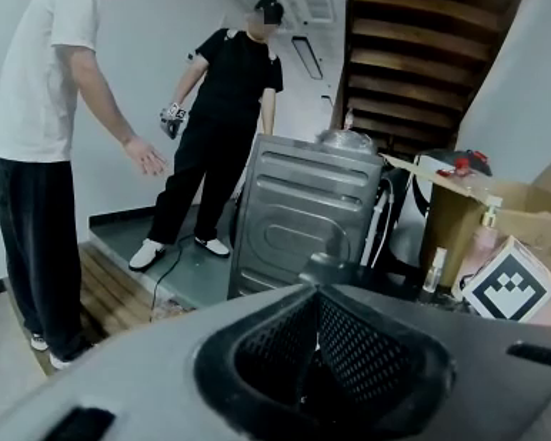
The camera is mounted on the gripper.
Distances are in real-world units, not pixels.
* **point-to-point distance the spot at pixel (182, 263)–the spot at pixel (230, 14):** 2.5 meters
* **point-to-point distance the spot at pixel (239, 26)–the spot at pixel (287, 187):** 2.4 meters
* **point-to-point distance the spot at pixel (414, 289)–the spot at pixel (170, 2):** 2.4 meters
